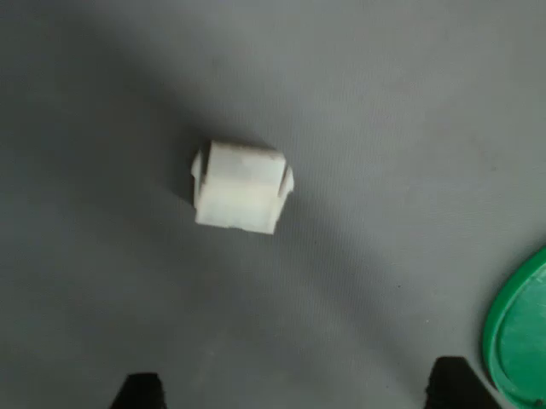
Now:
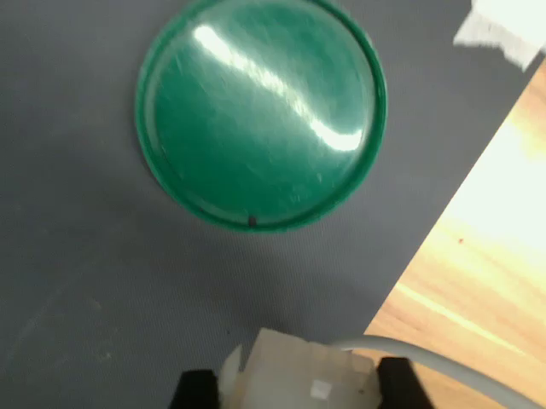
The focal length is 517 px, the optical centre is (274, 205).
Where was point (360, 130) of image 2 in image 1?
out of view
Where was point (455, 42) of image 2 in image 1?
out of view
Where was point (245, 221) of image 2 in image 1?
[533, 401]
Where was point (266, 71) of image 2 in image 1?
out of view
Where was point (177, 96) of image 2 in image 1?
[529, 300]
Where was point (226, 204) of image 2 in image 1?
[527, 388]
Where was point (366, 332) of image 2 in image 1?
out of view
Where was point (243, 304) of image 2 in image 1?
out of view
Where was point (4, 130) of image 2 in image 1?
[369, 299]
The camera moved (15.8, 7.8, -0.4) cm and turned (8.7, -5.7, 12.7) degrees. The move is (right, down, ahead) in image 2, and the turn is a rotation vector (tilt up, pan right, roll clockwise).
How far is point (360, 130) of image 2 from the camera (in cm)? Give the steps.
Same point in image 1: out of view, so can't triangulate
Depth ≈ 19.1 cm
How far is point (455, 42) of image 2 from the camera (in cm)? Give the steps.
Same point in image 1: out of view, so can't triangulate
Depth ≈ 19.1 cm
